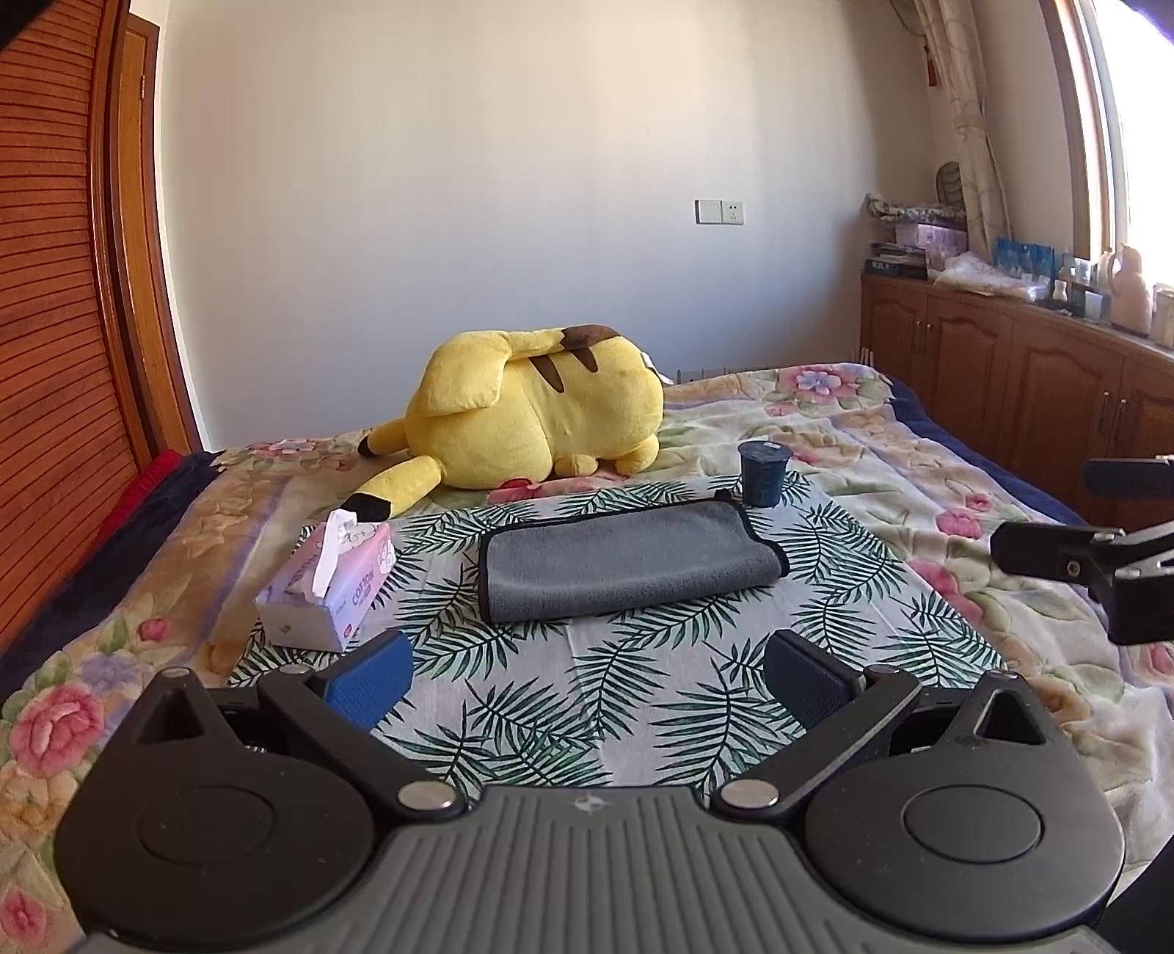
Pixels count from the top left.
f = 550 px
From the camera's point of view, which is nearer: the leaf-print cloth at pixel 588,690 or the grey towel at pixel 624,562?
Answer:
The leaf-print cloth is closer to the camera.
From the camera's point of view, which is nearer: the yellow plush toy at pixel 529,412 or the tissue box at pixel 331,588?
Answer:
The tissue box is closer to the camera.
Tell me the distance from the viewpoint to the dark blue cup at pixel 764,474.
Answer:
Depth: 60.2 cm.
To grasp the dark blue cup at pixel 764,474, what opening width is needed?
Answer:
Best guess: 5.4 cm.
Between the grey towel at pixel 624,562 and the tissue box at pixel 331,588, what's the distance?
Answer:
About 27.0 cm, straight-line.
